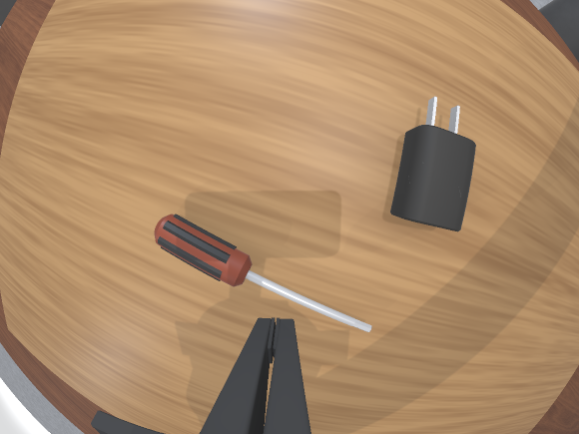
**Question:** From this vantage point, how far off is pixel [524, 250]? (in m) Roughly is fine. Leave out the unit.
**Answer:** 0.12

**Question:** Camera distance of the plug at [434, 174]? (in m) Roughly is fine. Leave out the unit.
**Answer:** 0.09

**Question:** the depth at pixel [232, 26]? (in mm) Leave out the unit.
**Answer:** 112

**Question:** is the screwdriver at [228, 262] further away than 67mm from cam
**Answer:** Yes.

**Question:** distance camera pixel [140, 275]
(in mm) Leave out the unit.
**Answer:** 132

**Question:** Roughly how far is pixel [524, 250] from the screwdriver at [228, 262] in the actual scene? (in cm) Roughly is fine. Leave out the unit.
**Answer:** 18

